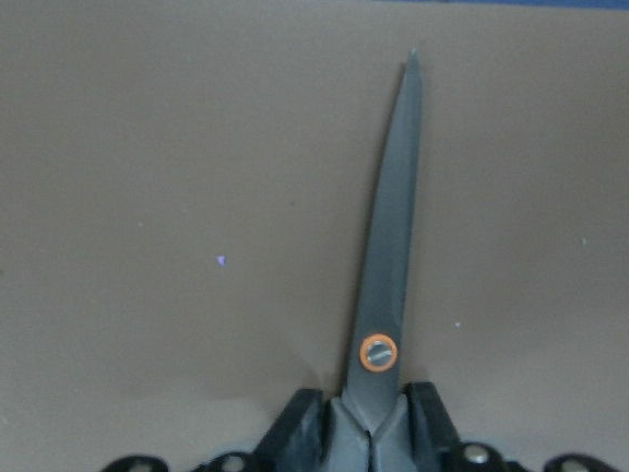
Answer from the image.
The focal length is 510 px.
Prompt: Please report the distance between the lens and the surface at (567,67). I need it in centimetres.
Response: ~14.5 cm

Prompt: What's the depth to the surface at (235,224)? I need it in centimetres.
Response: ~14.0 cm

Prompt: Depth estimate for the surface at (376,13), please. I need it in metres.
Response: ~0.136 m

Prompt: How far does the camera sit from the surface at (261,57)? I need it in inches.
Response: ~5.3 in

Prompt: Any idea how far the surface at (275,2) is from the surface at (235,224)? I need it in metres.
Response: ~0.060 m

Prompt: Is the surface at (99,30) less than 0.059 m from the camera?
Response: no

